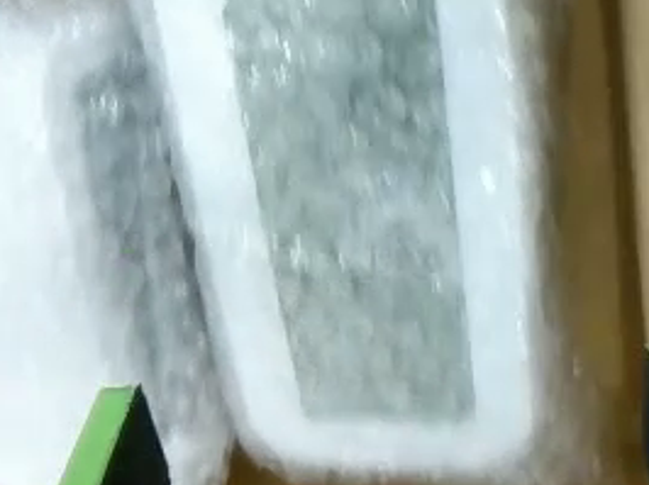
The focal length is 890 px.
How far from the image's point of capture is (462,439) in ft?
0.649

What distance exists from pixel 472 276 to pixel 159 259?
0.226 ft

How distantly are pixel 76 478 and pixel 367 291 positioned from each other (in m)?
0.082

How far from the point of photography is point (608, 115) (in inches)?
8.11

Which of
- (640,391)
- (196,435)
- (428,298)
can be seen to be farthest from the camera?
(640,391)

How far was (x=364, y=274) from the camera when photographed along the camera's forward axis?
0.183 m

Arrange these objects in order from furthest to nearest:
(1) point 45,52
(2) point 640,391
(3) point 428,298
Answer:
(2) point 640,391, (3) point 428,298, (1) point 45,52

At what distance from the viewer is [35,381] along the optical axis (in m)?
0.190

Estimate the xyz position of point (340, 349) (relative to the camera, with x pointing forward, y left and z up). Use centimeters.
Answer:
(19.4, -0.3, -2.4)

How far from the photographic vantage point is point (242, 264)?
0.620 ft

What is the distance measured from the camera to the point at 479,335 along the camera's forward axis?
0.597 feet

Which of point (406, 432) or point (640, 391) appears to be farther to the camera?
point (640, 391)

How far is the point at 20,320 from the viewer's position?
7.18 inches

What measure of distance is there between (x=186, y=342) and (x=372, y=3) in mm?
92

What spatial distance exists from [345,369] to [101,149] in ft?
0.234

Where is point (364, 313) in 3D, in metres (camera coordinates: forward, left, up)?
(0.188, -0.008, -0.015)

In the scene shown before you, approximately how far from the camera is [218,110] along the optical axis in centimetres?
17.2

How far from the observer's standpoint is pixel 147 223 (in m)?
0.190

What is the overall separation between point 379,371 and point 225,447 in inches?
2.01

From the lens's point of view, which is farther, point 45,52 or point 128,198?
point 128,198

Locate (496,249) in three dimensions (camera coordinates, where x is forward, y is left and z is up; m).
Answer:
(0.170, -0.033, -0.002)
